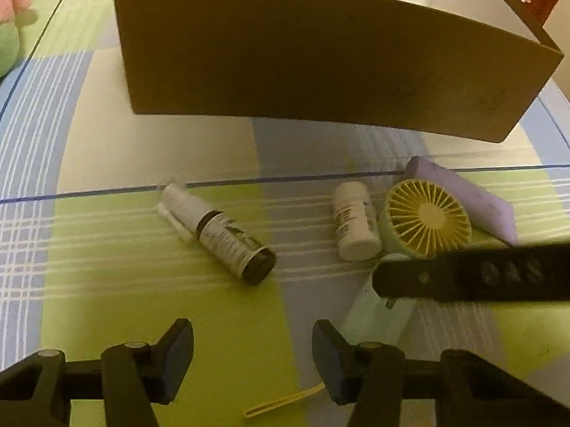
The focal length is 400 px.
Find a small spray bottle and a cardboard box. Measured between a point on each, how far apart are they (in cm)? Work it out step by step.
Small spray bottle: at (244, 255), depth ~ 22.0 cm
Cardboard box: at (250, 6), depth ~ 21.3 cm
Difference across the image ~ 15.0 cm
Depth difference = 22.0 - 21.3 = 0.7 cm
Distance = sqrt(difference across the image**2 + depth difference**2) = sqrt(15.0**2 + 0.7**2) = 15.0 cm
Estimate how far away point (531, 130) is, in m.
0.344
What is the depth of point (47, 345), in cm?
20.3
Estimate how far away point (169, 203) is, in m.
0.251
